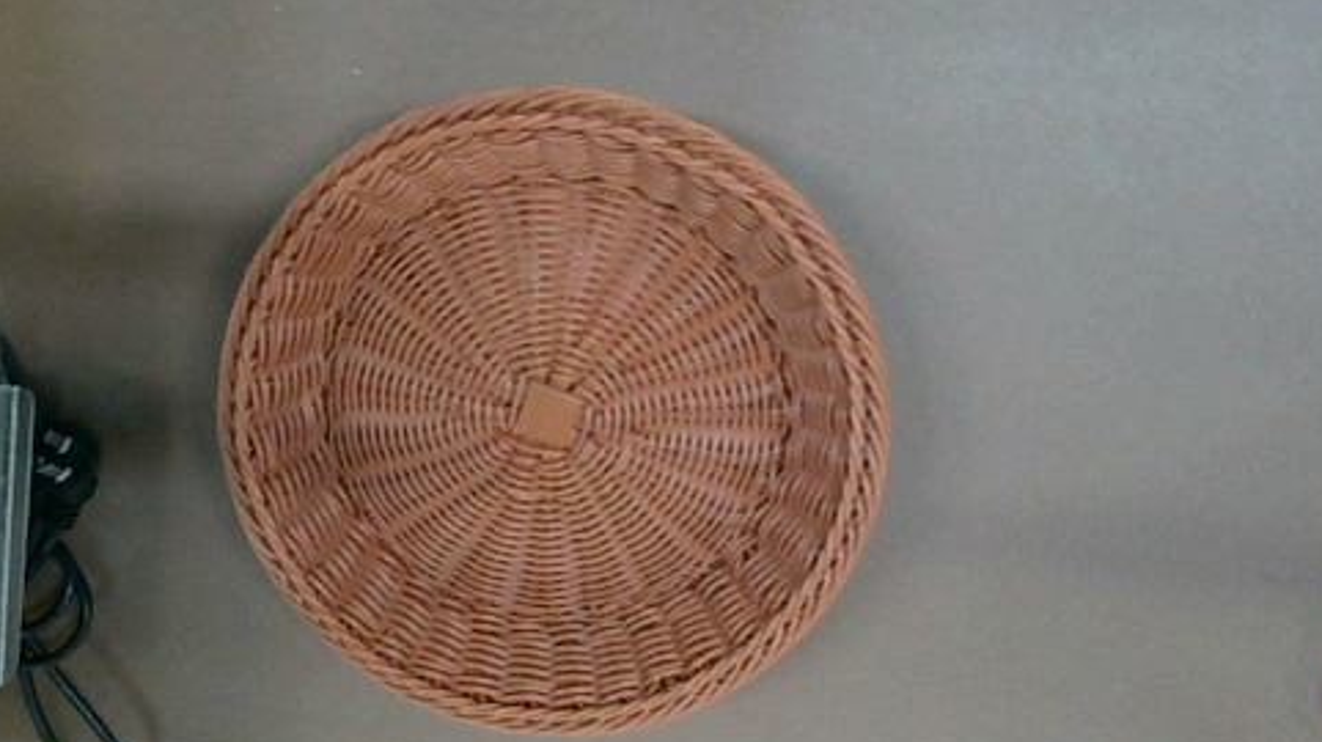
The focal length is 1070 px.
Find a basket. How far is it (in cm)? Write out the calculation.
Pixel: (556, 402)
Endpoints: (221, 409), (886, 409)
Size in pixels = 886 − 221 = 665 px
Actual size ≈ 28.6 cm
Depth = focal length × actual size ÷ size in pixels = 1070 × 28.6 ÷ 665 = 46.0 cm
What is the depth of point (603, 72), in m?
0.468
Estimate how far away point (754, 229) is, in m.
0.434
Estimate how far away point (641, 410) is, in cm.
49.3
